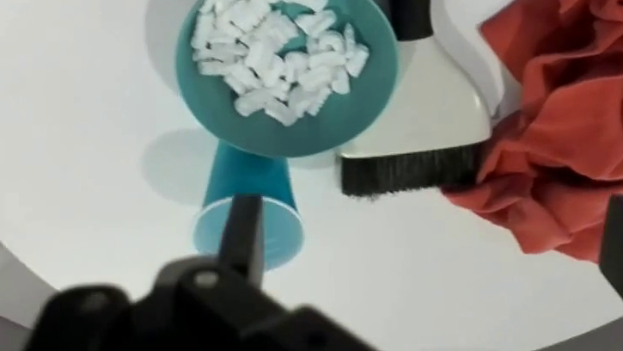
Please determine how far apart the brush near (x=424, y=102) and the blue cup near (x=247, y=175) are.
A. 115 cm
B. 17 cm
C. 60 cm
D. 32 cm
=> B
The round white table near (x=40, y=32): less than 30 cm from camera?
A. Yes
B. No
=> B
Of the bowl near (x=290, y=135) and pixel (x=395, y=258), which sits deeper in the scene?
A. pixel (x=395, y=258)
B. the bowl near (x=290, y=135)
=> A
